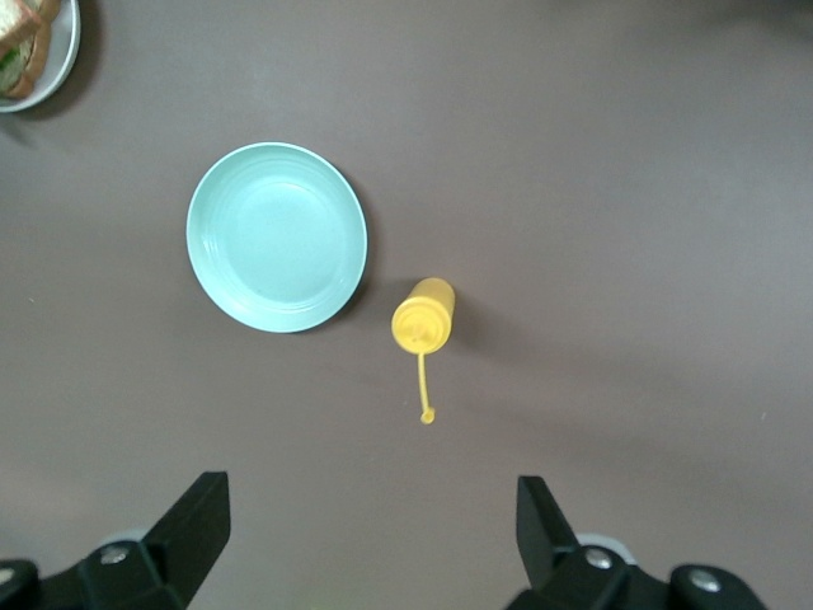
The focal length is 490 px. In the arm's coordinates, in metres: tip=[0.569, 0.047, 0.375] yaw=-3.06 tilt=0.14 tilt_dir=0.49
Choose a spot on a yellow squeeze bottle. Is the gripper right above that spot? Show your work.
Yellow squeeze bottle: at (423, 317)
Where the gripper would land: (431, 332)
Gap right in the image ≈ -0.006 m
Gap up in the image ≈ 0.013 m
Image right, in the arm's axes = (cos(yaw), sin(yaw)) = (cos(-3.06), sin(-3.06)) = (-0.997, -0.082)
Image up, in the arm's axes = (-sin(yaw), cos(yaw)) = (0.082, -0.997)
Move = gap right · image right + gap up · image up = -0.006 · (-0.997, -0.082) + 0.013 · (0.082, -0.997) = (0.007, -0.012) m
New position = tip + move = (0.569, 0.047) + (0.007, -0.012) = (0.576, 0.035) m
Length of the move = √(0.007² + (-0.012)²) = 0.014 m
Lined up (within 0.02 m)? 0.014 < 0.02, so yes
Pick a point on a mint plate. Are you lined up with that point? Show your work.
Mint plate: at (276, 237)
Where the gripper would land: (431, 332)
Gap right in the image ≈ -0.180 m
Gap up in the image ≈ 0.072 m
Image right, in the arm's axes = (cos(yaw), sin(yaw)) = (cos(-3.06), sin(-3.06)) = (-0.997, -0.082)
Image up, in the arm's axes = (-sin(yaw), cos(yaw)) = (0.082, -0.997)
Move = gap right · image right + gap up · image up = -0.180 · (-0.997, -0.082) + 0.072 · (0.082, -0.997) = (0.185, -0.057) m
New position = tip + move = (0.569, 0.047) + (0.185, -0.057) = (0.754, -0.010) m
Length of the move = √(0.185² + (-0.057)²) = 0.194 m
Lined up (within 0.02 m)? 0.194 ≥ 0.02, so no
